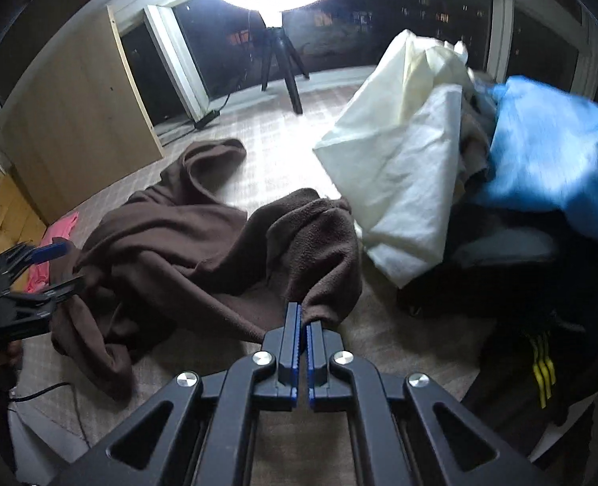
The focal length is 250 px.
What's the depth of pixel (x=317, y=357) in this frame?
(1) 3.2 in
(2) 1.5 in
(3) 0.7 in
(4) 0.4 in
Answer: 1
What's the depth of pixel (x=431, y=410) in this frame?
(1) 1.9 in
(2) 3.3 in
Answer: 1
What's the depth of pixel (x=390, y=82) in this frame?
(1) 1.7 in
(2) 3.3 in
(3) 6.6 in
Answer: 3
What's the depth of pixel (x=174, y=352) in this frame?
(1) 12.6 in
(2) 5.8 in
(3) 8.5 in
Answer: 3
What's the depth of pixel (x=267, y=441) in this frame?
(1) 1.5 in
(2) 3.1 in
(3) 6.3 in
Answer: 3
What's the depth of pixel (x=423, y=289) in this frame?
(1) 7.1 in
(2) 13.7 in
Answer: 1
